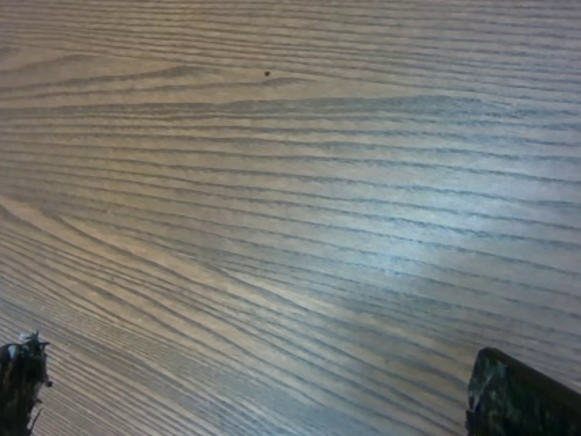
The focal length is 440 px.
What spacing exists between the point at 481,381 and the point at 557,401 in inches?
0.89

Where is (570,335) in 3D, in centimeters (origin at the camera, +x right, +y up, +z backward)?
(12.4, -5.2, -20.4)

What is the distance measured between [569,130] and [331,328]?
149 millimetres

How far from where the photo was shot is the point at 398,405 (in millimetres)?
224

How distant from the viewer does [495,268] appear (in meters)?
0.216

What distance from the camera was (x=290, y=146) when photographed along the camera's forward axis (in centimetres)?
25.5

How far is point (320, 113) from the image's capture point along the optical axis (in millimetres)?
252

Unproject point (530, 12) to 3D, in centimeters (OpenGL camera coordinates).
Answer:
(11.8, 10.1, -22.2)

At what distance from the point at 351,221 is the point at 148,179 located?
0.137 m

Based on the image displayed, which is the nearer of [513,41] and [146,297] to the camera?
[513,41]

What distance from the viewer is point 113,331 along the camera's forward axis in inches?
11.13

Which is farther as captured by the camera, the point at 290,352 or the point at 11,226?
the point at 11,226

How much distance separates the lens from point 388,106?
23.9 centimetres

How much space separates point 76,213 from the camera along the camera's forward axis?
0.302 metres

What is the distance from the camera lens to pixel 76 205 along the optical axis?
11.93 inches

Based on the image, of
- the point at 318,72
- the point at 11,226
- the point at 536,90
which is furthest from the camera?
the point at 11,226

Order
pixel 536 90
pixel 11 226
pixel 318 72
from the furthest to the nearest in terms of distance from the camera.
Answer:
pixel 11 226 → pixel 318 72 → pixel 536 90

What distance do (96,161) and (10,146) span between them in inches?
3.63

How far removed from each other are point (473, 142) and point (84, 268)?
0.254m

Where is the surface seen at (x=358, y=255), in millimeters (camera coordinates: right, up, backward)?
(35, -20, -237)

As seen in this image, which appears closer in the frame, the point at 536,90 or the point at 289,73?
the point at 536,90

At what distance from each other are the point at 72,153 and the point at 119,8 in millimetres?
112

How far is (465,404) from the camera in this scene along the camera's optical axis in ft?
0.703
